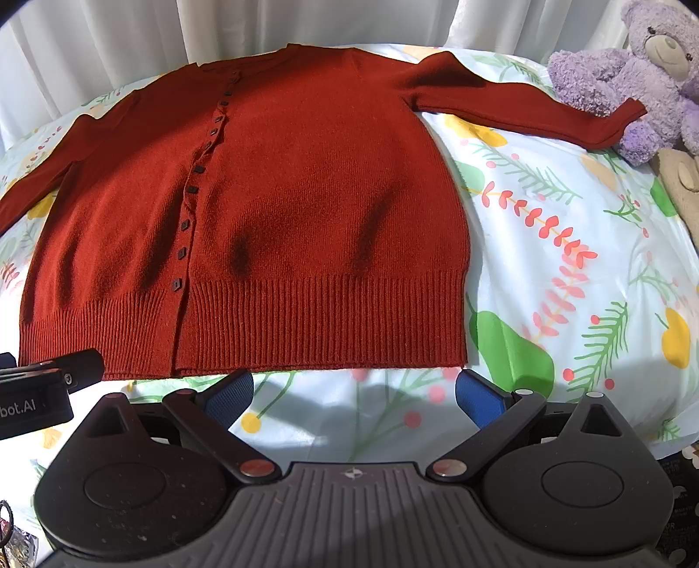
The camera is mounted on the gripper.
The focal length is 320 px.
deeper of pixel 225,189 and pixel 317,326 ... Pixel 225,189.
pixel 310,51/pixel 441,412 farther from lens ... Pixel 310,51.
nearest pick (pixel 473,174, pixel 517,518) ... Pixel 517,518.
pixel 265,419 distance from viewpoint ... 7.7 in.
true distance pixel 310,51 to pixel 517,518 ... 22.5 in.
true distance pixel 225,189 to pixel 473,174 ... 9.2 in.
